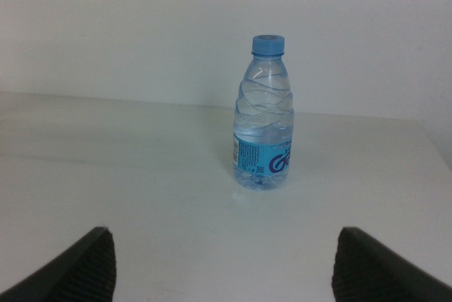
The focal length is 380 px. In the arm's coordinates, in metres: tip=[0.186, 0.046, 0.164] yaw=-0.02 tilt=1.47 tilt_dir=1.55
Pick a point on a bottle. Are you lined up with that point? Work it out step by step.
Bottle: pixel (263, 124)
Where the gripper would land if lowered straight down: below the picture
Error right in the picture ≈ 0.050 m
Error up in the picture ≈ 0.269 m
Picture right, in the arm's axes = (cos(yaw), sin(yaw)) = (cos(-0.02), sin(-0.02)) = (1.000, -0.020)
Picture up, in the arm's axes = (-sin(yaw), cos(yaw)) = (0.020, 1.000)
Move = error right · picture right + error up · picture up = 0.050 · (1.000, -0.020) + 0.269 · (0.020, 1.000) = (0.055, 0.268) m
New position = tip + move = (0.186, 0.046) + (0.055, 0.268) = (0.241, 0.314) m
Distance to move = √(0.055² + 0.268²) = 0.274 m
Lined up (within 0.02 m)? 0.274 ≥ 0.02, so no
